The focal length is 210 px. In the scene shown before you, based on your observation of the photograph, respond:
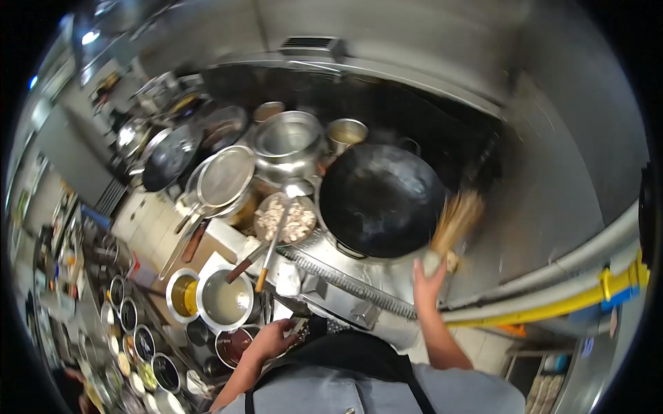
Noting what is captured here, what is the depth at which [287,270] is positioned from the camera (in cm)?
62.1

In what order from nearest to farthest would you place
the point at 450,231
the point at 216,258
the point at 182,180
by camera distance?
the point at 450,231 < the point at 182,180 < the point at 216,258

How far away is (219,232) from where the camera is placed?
2.522 ft

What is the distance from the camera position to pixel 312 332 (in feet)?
4.099

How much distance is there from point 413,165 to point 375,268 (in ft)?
1.377

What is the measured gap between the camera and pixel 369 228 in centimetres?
69.8

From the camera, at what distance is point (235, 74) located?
1.015 meters

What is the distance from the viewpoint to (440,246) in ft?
1.557

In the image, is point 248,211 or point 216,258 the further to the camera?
point 216,258

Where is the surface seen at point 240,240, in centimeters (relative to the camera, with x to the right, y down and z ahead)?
(-34.5, 9.4, 75.0)

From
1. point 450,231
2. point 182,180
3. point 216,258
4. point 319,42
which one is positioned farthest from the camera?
point 216,258

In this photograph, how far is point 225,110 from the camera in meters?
1.073

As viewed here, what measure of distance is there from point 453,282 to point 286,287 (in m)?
0.552

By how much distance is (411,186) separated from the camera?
0.766m

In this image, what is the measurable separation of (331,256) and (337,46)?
0.911m

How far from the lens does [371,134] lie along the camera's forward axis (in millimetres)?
900

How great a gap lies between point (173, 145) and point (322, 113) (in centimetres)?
83.2

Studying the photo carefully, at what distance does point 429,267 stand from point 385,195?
0.368 meters

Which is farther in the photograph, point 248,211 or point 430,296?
point 248,211

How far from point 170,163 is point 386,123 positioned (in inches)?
43.18

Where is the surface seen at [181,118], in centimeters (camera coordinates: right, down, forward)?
(-107.9, -69.4, 112.3)

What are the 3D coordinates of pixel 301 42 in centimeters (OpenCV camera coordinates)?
(-13.6, -76.4, 70.0)

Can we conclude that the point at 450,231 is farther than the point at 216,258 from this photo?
No
